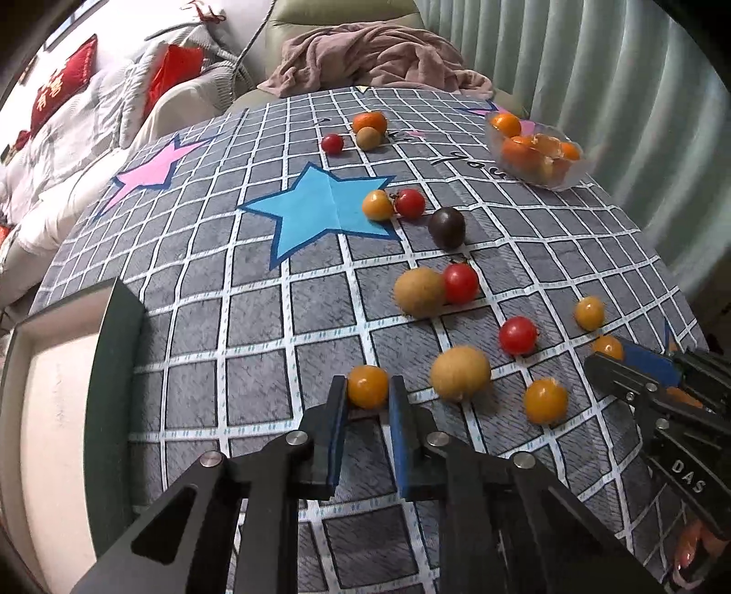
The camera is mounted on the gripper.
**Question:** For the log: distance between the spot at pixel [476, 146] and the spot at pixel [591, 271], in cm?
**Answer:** around 20.6 cm

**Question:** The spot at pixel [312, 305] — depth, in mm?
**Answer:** around 154 mm

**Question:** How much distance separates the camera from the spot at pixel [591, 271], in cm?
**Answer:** around 17.3 cm

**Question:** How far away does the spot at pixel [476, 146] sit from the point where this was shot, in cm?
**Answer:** around 28.1 cm

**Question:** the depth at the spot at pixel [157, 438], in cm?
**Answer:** around 10.8 cm

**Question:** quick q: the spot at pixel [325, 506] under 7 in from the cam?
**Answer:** yes

